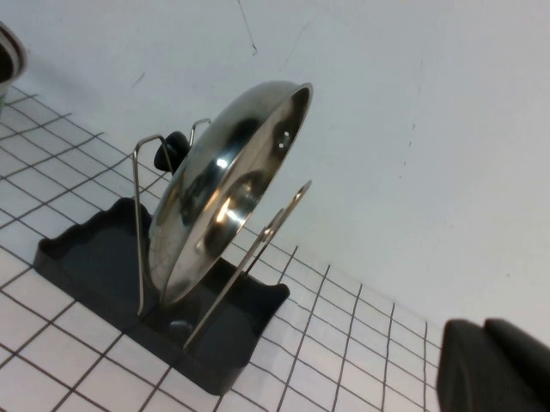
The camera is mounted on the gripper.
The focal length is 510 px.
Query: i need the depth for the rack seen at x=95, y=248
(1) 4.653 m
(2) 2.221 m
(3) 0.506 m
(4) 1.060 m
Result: 3
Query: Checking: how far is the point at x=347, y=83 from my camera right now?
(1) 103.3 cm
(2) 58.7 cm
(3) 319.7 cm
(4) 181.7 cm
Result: 2
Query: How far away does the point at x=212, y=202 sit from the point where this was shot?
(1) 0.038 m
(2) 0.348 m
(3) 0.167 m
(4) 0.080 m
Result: 2
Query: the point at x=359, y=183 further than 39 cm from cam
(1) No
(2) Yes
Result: 2
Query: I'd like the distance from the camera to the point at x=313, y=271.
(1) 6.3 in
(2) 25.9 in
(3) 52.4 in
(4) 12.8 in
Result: 2
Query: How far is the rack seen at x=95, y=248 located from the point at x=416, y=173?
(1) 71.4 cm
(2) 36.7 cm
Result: 2
